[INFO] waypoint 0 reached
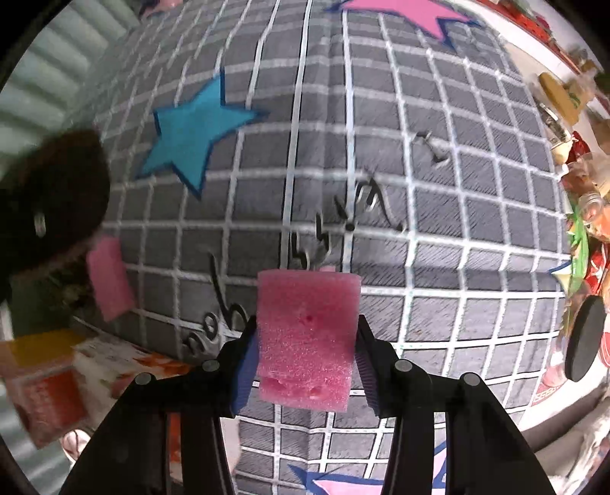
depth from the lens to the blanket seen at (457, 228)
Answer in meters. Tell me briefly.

The blanket seen at (457, 228) sits 0.144 m from the camera.

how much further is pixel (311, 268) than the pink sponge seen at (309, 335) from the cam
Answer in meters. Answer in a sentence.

Taking the pink sponge seen at (309, 335) as the reference, pixel (311, 268) is farther away by 0.054 m.

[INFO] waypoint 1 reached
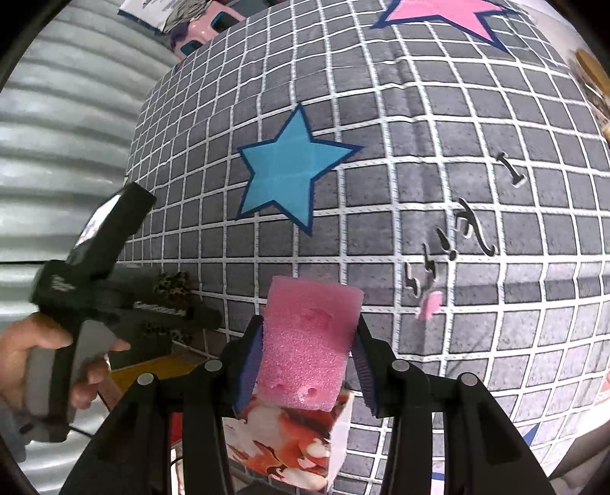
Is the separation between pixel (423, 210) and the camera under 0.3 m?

yep

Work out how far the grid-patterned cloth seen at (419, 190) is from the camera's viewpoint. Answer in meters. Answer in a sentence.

The grid-patterned cloth seen at (419, 190) is at a depth of 0.160 m.

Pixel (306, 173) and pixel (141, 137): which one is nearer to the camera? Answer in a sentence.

Pixel (306, 173) and pixel (141, 137) differ in depth, and the closer of them is pixel (306, 173).

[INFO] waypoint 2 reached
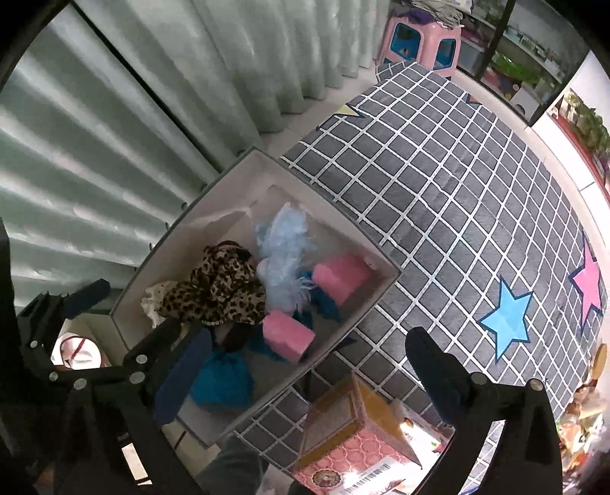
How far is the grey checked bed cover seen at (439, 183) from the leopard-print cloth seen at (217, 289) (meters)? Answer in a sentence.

The Euclidean distance from the grey checked bed cover seen at (439, 183) to the leopard-print cloth seen at (217, 289) measures 0.334 m.

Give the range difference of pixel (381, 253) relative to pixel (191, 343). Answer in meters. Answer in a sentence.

Pixel (381, 253) sits deeper in the scene than pixel (191, 343), by 0.126 m.

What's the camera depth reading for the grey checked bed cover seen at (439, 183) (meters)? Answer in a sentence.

From where the picture was taken, the grey checked bed cover seen at (439, 183) is about 0.303 m away.

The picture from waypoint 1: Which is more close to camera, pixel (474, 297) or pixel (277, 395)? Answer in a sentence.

Of pixel (474, 297) and pixel (277, 395), the lower depth value goes to pixel (277, 395).

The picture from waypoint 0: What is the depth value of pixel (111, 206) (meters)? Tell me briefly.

The range from the camera to pixel (111, 206) is 0.177 m.

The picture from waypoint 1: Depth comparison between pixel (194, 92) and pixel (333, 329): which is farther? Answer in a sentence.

Of pixel (194, 92) and pixel (333, 329), the one with the larger depth is pixel (194, 92).

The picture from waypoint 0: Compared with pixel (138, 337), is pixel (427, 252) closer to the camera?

yep

